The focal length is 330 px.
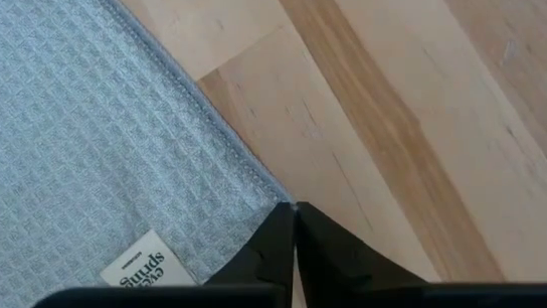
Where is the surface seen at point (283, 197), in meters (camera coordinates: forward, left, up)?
(0.108, -0.003, -0.015)

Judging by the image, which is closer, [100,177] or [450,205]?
[450,205]

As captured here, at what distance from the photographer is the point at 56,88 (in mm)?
124

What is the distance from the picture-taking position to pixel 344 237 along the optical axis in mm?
77

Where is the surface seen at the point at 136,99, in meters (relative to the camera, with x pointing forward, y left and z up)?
(0.119, 0.050, 0.020)

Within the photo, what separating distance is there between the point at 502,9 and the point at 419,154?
0.049 m

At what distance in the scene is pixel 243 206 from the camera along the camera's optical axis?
0.111 m

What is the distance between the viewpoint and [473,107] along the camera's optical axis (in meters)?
0.100

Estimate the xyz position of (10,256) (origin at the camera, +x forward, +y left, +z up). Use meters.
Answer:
(0.126, 0.105, -0.041)

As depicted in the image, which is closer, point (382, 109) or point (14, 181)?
point (382, 109)

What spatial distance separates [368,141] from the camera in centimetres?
10.4

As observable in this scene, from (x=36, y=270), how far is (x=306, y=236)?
0.111 m

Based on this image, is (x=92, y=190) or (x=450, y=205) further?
(x=92, y=190)

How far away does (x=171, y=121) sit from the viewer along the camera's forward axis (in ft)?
0.381

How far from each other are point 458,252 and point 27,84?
0.166 m

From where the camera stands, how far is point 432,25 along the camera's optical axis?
10.2 cm

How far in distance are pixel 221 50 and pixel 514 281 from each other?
0.117m

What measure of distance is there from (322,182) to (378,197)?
0.018 meters

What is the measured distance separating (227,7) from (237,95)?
32 millimetres

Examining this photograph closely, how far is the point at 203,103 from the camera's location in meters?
0.114

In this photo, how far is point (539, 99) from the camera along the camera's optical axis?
0.316 ft
